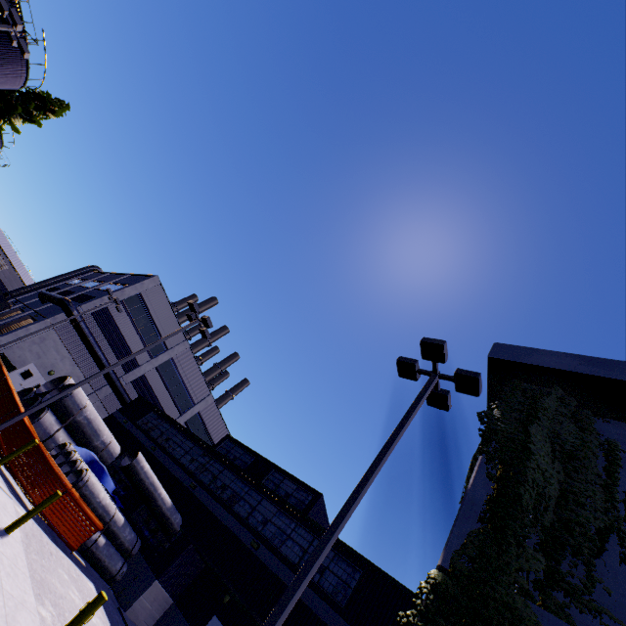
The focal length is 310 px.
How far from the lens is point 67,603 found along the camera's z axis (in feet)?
29.8

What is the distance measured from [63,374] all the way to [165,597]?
21734 mm

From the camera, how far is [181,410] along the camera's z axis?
37219mm

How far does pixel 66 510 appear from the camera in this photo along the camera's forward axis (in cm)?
1236

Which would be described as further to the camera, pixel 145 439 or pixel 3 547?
pixel 145 439

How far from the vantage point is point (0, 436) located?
515 inches

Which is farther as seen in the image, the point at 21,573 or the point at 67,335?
the point at 67,335

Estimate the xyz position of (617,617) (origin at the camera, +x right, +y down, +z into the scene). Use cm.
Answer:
(425, 425, 437)

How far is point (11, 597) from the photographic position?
242 inches

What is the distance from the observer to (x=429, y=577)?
480cm

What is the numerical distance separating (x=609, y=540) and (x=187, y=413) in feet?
127

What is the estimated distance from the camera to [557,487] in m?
5.65

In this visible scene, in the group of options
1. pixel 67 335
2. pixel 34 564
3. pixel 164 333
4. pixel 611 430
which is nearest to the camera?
pixel 611 430

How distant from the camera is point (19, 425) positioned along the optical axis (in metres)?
13.6

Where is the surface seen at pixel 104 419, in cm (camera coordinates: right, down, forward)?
(-1900, 966, 2848)

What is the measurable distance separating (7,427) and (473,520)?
18107 mm

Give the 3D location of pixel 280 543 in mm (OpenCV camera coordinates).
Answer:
(-1600, 11246, 15281)

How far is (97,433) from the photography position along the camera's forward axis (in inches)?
784

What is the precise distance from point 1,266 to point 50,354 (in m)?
47.8

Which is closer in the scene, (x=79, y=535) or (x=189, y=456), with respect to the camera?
(x=79, y=535)

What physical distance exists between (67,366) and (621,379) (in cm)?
3635

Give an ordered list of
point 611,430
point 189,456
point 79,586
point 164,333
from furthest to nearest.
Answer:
point 164,333 > point 189,456 > point 79,586 > point 611,430

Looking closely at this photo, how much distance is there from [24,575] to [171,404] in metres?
30.7
